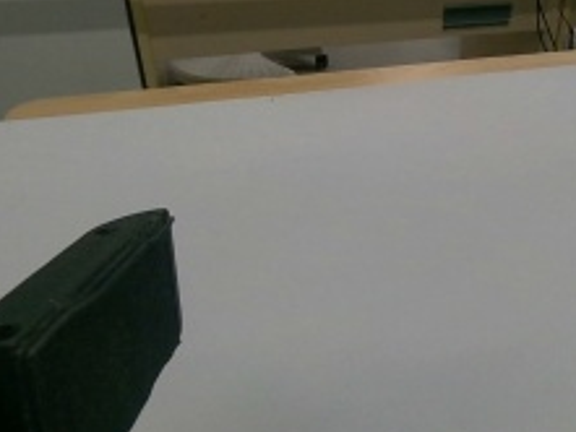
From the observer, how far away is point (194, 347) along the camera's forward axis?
0.227 meters

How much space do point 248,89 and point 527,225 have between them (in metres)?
0.300

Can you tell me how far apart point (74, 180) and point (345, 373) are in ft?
0.687

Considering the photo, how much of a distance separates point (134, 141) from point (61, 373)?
33.1 centimetres

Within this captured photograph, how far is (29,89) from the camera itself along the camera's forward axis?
1.407 meters

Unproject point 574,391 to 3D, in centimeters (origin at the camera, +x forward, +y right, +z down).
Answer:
(19.0, 10.2, 6.3)

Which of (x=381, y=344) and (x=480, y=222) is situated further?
(x=480, y=222)

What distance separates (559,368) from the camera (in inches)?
7.85

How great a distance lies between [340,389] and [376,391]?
13 mm

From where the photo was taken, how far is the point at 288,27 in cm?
145.6

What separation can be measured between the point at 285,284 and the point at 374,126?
0.172 meters

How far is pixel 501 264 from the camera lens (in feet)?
0.827

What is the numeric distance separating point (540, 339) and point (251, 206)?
161 millimetres

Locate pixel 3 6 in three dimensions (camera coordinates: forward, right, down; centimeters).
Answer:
(130.2, -60.3, -45.3)

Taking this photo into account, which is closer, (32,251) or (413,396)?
(413,396)

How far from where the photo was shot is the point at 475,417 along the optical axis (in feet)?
0.612

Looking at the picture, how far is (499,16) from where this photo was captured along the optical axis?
1534 mm

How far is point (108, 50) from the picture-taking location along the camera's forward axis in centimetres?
139.5

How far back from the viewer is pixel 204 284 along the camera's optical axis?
258 mm

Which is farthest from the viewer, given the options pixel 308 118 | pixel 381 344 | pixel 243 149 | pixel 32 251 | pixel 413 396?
pixel 308 118

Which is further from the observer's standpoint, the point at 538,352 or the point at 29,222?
the point at 29,222

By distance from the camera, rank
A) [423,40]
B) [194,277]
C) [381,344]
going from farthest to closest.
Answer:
1. [423,40]
2. [194,277]
3. [381,344]

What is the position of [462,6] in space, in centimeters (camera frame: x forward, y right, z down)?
(150.0, 48.4, -58.4)
